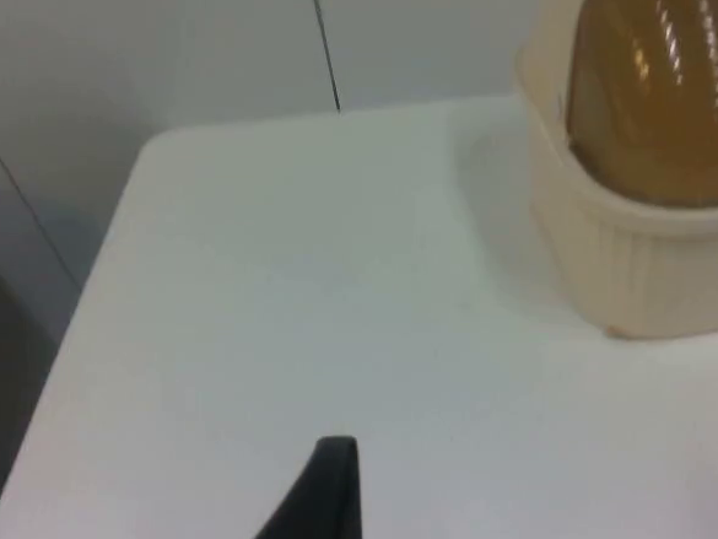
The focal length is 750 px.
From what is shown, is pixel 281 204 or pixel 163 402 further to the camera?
pixel 281 204

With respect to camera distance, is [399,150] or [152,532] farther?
[399,150]

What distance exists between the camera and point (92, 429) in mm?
537

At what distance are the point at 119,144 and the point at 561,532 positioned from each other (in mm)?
640

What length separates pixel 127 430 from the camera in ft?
1.744

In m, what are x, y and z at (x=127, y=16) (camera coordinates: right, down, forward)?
(-0.225, -0.245, 0.745)

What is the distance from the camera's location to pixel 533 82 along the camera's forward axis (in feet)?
1.815

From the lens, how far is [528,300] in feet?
1.871

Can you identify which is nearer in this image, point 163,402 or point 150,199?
point 163,402

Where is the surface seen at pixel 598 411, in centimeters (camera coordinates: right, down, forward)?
(15.6, 9.3, 48.8)

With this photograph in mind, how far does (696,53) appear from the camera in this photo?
1.462ft

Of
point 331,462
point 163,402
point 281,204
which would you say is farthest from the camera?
point 281,204

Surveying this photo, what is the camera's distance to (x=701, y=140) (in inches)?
17.30

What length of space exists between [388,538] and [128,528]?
0.163 meters

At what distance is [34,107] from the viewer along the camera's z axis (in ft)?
2.694

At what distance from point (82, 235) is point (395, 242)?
485 mm

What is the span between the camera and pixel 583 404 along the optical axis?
49.4 centimetres

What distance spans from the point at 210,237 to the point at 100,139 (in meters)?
0.254

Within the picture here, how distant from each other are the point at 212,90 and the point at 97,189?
0.205 metres

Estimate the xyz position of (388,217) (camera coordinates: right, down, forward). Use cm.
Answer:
(2.6, -4.6, 66.9)

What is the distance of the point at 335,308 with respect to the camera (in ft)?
1.944

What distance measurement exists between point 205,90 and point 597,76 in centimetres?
46.3

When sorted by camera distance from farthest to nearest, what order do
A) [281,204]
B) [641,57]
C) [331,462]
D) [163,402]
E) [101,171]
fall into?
1. [101,171]
2. [281,204]
3. [163,402]
4. [641,57]
5. [331,462]
